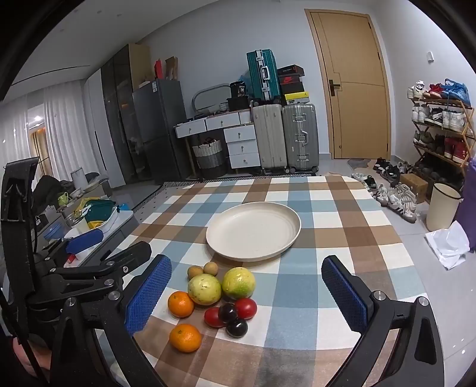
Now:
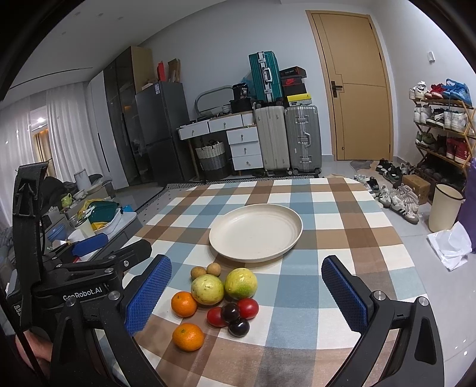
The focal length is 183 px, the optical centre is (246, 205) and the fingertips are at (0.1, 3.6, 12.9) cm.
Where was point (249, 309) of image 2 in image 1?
[247, 309]
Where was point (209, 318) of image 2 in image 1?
[206, 319]
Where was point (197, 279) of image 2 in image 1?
[194, 279]
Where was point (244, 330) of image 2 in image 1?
[242, 331]
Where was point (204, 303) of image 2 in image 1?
[201, 303]
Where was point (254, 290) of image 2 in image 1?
[252, 289]
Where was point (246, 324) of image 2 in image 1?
[244, 325]
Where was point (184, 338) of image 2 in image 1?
[181, 339]
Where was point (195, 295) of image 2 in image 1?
[192, 295]
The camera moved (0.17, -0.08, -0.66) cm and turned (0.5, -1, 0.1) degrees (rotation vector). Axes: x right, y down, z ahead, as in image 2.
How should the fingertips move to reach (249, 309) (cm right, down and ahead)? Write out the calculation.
Same point in image 1: (247, 309)
Lens distortion: too large to triangulate
Depth by eye ≈ 24.2 cm
Right of the camera ≈ 0.4 cm
Down from the camera ≈ 15.5 cm
Offset = (right, down, depth) − fingertips = (0.4, 15.5, 24.2) − (0.1, 3.6, 12.9) = (0.3, 11.9, 11.3) cm
Between the fingers? no
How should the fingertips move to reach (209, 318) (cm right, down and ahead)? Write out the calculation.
Same point in image 1: (206, 319)
Lens distortion: too large to triangulate
Depth by eye ≈ 24.1 cm
Right of the camera ≈ -5.8 cm
Down from the camera ≈ 17.6 cm
Offset = (right, down, depth) − fingertips = (-5.8, 17.6, 24.1) − (0.1, 3.6, 12.9) = (-5.9, 14.0, 11.2) cm
Between the fingers? no
